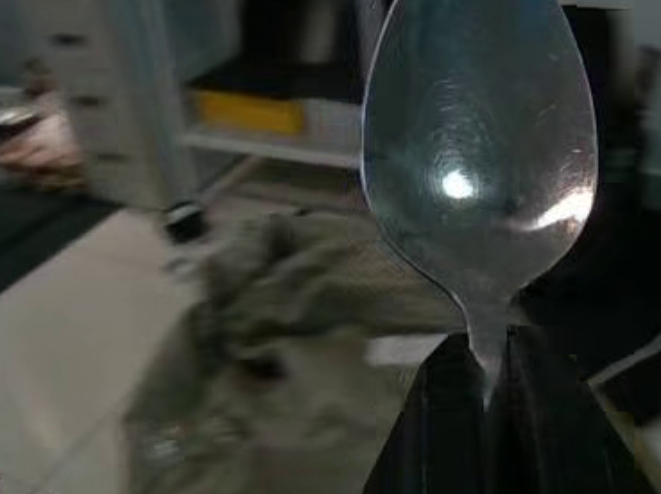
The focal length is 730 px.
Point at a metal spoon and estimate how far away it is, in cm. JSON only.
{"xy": [477, 135], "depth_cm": 12.4}
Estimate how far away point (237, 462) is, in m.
0.594
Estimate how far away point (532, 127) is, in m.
0.125
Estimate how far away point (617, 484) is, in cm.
7.3
